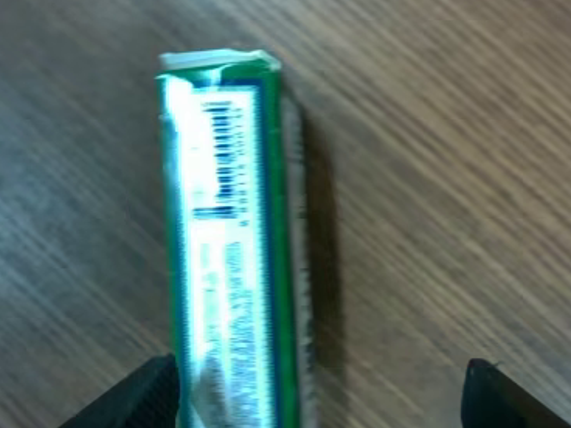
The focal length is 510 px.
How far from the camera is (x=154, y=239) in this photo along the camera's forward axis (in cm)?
13.9

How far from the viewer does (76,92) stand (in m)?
0.141

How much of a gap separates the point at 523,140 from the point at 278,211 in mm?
72

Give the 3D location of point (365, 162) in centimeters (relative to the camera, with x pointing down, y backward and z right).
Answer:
(-1.4, -13.1, 2.1)

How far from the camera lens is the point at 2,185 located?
0.475ft

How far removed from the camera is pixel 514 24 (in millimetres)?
126

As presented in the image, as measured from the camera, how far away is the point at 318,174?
0.436 ft

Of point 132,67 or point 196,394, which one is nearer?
point 196,394

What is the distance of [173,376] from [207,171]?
39 millimetres

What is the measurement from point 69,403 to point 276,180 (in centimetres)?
9.5

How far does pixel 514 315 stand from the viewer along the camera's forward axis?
12.7 cm

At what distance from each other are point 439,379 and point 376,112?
0.072 metres

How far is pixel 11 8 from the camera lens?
144 millimetres

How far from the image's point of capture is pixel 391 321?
0.431 ft

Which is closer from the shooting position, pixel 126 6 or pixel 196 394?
pixel 196 394

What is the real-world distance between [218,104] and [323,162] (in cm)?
4.3

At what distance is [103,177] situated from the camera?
0.141 metres

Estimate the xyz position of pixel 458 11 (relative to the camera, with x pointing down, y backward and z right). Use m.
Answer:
(-0.053, -0.128, 0.046)

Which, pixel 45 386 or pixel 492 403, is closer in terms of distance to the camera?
pixel 492 403

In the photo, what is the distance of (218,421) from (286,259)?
0.105 ft

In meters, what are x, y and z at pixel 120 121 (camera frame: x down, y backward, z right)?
(-0.025, -0.140, -0.045)
